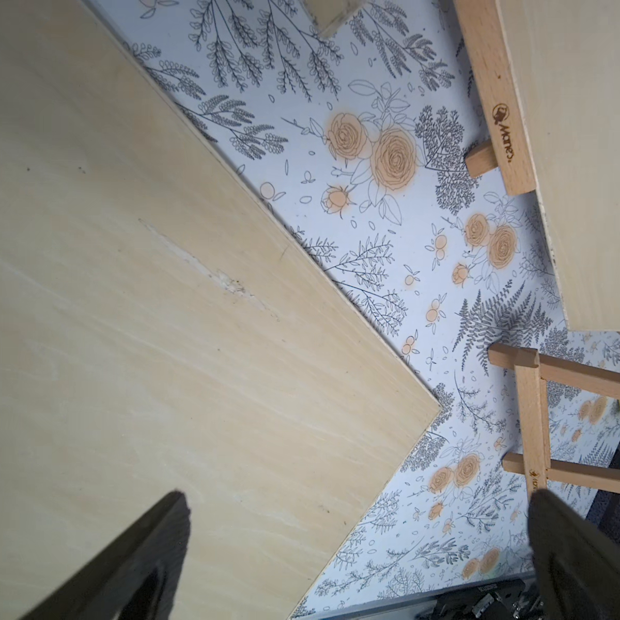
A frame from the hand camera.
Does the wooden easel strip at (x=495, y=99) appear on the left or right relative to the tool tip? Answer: Right.
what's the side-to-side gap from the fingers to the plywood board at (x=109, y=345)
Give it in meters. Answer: Left by 0.136m.
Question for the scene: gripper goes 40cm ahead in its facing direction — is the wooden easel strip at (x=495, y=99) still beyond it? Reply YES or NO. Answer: NO.
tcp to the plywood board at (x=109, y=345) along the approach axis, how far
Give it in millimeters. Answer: 103mm.
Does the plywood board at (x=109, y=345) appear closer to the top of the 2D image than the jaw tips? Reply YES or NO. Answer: YES.
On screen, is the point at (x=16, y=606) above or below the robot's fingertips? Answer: Below.
